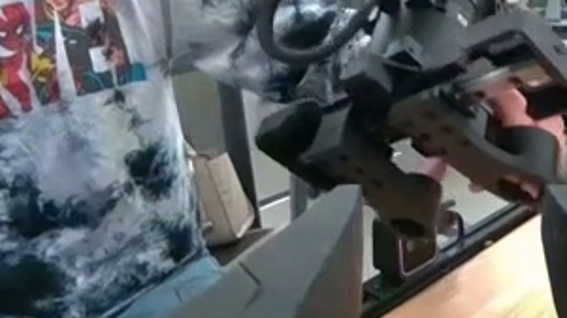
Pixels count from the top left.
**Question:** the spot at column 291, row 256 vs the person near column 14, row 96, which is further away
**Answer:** the person near column 14, row 96

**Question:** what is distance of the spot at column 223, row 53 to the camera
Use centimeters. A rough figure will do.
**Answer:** 58 centimeters

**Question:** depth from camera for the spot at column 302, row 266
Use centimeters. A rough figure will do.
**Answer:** 7 centimeters

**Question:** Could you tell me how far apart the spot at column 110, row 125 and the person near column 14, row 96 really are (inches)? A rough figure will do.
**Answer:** 3 inches

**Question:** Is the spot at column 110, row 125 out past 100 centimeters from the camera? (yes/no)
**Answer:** no

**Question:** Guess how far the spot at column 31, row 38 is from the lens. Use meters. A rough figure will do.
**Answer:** 0.52 meters

